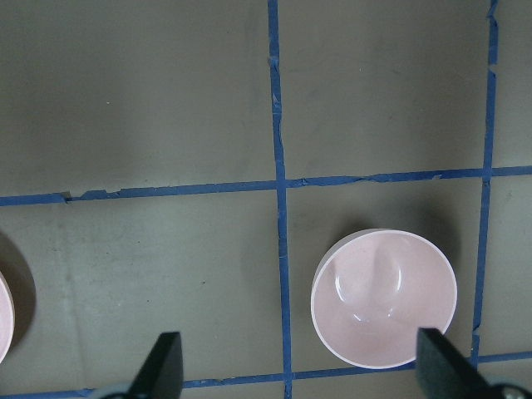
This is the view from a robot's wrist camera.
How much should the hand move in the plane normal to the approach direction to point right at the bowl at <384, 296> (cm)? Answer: right 12.4, down 8.3
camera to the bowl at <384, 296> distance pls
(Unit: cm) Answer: 45.2
